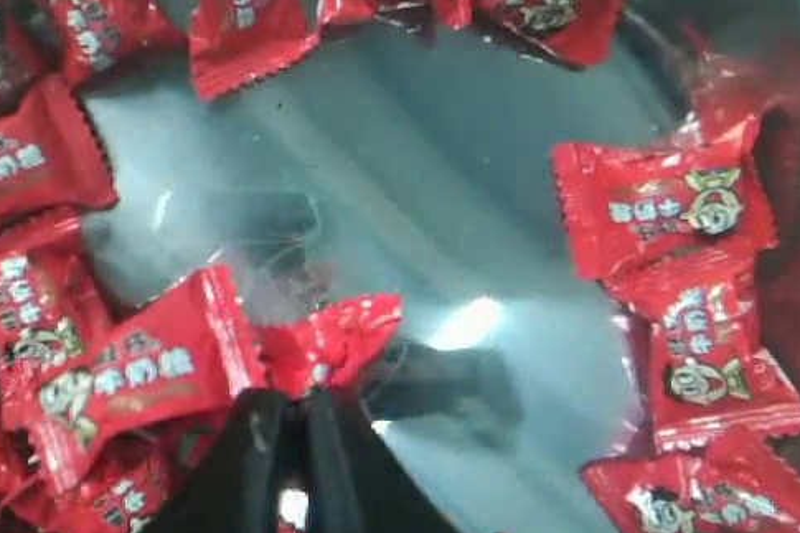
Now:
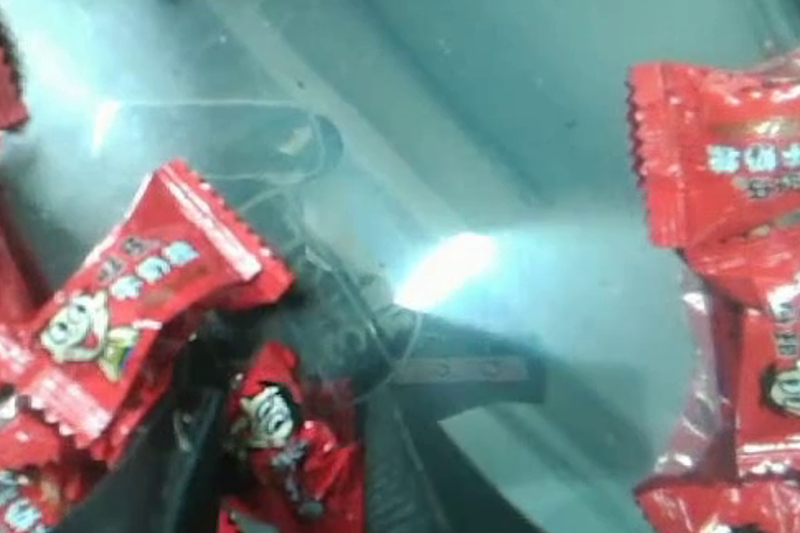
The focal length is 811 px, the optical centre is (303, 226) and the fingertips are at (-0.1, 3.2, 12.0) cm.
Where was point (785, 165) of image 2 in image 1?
[663, 215]
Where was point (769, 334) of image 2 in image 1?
[664, 340]
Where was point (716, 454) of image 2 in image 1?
[642, 439]
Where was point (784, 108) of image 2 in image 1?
[658, 173]
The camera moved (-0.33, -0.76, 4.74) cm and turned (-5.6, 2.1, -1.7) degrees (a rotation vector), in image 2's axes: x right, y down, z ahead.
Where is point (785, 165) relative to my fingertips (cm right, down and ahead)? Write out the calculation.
In image 1: (663, 215)
Lens distortion: small
Without the rotation = (663, 215) rotated by (5.6, -2.1, 1.7) degrees = (631, 146)
Parallax in x = 631 - 785 = -154 px
Pixels from centre = 631 - 303 = 328 px
Depth = (focal length * move right - pixels from centre * move ahead) / parallax = (811 * (-0.33) - 328 * 4.74) / (-154) = (-267.63 - 1554.72) / (-154) = -1822.35 / (-154) = 11.8 cm
Right of the camera = (x - centre x) * depth / focal length = (785 - 303) * 11.8 / 811 = 7.0 cm
Down from the camera = (y - centre y) * depth / focal length = (165 - 226) * 11.8 / 811 = -0.9 cm
Offset = (right, down, depth) - fingertips = (7.0, -0.9, 11.8) - (-0.1, 3.2, 12.0) = (7.1, -4.1, -0.2) cm
Between the fingers? no
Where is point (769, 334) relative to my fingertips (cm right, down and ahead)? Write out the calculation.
In image 1: (664, 340)
Lens distortion: small
Without the rotation = (664, 340) rotated by (5.6, -2.1, 1.7) degrees = (623, 269)
Parallax in x = 623 - 769 = -146 px
Pixels from centre = 623 - 303 = 320 px
Depth = (focal length * move right - pixels from centre * move ahead) / parallax = (811 * (-0.33) - 320 * 4.74) / (-146) = (-267.63 - 1516.8) / (-146) = -1784.43 / (-146) = 12.2 cm
Right of the camera = (x - centre x) * depth / focal length = (769 - 303) * 12.2 / 811 = 7.0 cm
Down from the camera = (y - centre y) * depth / focal length = (334 - 226) * 12.2 / 811 = 1.6 cm
Offset = (right, down, depth) - fingertips = (7.0, 1.6, 12.2) - (-0.1, 3.2, 12.0) = (7.1, -1.6, 0.2) cm
Between the fingers? no
